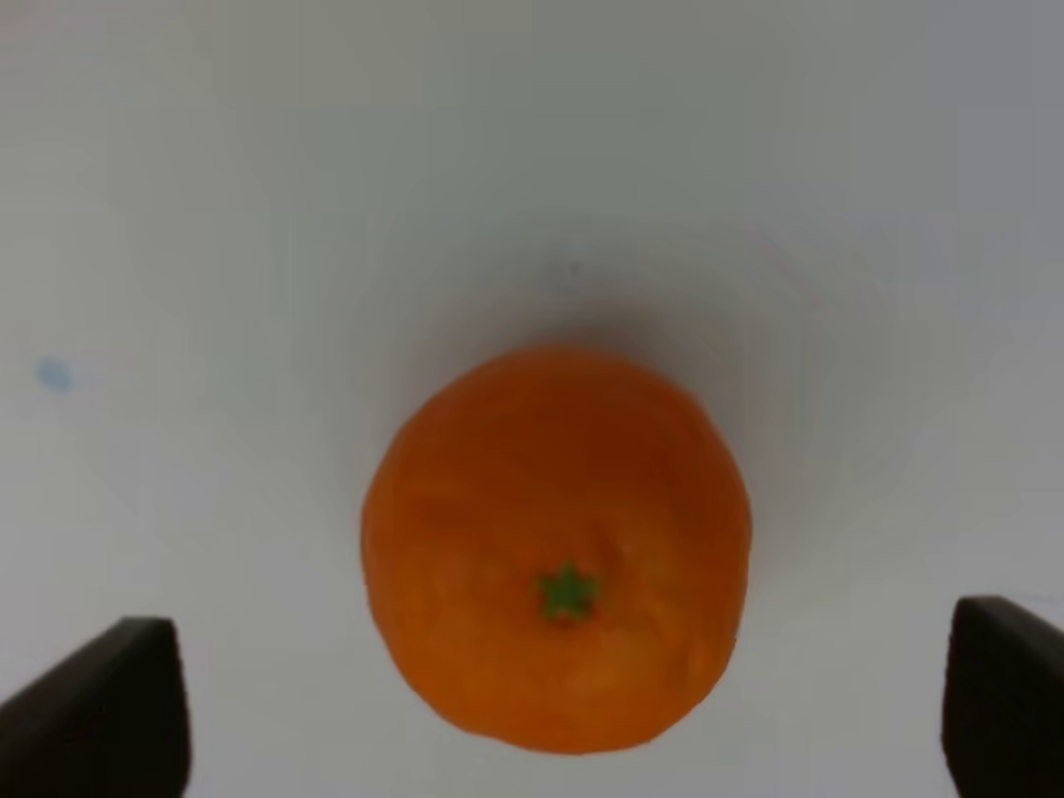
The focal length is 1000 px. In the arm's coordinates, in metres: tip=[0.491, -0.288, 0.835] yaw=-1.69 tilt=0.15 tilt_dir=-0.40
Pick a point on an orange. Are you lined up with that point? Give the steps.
Orange: at (556, 514)
Spot straight below the gripper: (544, 525)
Gap right in the image ~ 0.002 m
Gap up in the image ~ 0.001 m
Image right, in the arm's axes = (cos(yaw), sin(yaw)) = (cos(-1.69), sin(-1.69)) = (-0.119, -0.993)
Image up, in the arm's axes = (-sin(yaw), cos(yaw)) = (0.993, -0.119)
Move = gap right * image right + gap up * image up = 0.002 * (-0.119, -0.993) + 0.001 * (0.993, -0.119) = (0.001, -0.002) m
Goal = tip + move = (0.491, -0.288) + (0.001, -0.002) = (0.492, -0.290) m
Distance to move = sqrt(0.001**2 + (-0.002)**2) = 0.002 m
Lined up (within 0.02 m)? 0.002 < 0.02, so yes
